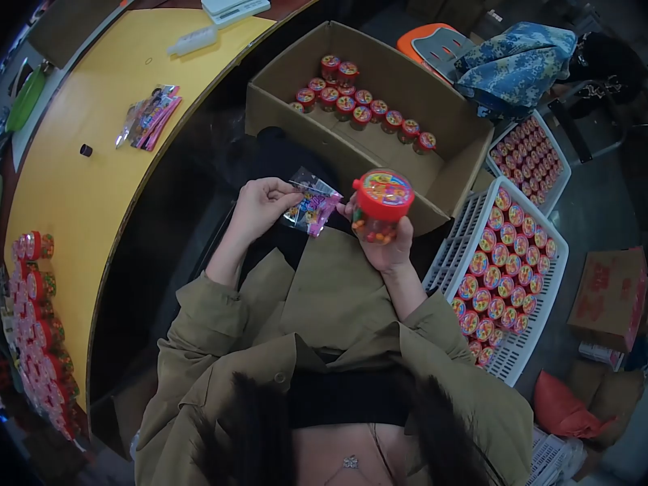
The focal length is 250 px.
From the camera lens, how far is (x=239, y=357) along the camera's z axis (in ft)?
0.65

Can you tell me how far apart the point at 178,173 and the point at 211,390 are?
0.77 meters

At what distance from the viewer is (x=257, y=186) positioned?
0.33 m

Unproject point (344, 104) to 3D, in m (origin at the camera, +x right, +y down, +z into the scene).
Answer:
(0.066, -0.479, 0.764)

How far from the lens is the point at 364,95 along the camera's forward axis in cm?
77.4

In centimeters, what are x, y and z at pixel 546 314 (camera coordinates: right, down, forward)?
(69.5, 23.1, 52.6)

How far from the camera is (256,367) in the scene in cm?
19.0

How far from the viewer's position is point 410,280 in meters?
0.36

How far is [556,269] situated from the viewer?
55.1cm

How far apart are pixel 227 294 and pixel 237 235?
3.37 inches

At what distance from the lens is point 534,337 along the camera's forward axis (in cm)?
52.2

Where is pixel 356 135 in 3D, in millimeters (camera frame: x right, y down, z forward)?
(115, -394, 850)

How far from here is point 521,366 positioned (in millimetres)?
512

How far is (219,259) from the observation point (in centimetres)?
32.4

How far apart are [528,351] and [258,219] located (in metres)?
0.82

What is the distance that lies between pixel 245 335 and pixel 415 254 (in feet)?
2.27
